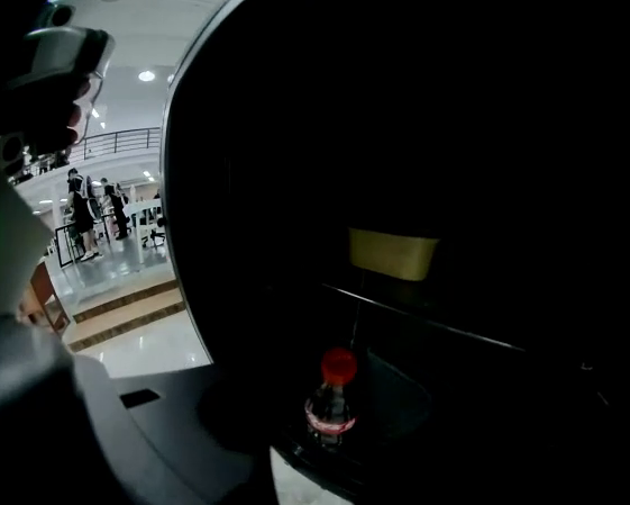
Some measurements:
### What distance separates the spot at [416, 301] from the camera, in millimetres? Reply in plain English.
I'd say 129 millimetres.

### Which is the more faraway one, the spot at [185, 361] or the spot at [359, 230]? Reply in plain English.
The spot at [185, 361] is further away.

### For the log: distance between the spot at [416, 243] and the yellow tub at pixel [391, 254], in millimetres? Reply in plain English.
Somewhere around 27 millimetres.

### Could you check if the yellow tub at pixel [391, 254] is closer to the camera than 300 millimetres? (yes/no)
yes

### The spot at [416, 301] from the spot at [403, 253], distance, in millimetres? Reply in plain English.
Roughly 48 millimetres in a straight line.

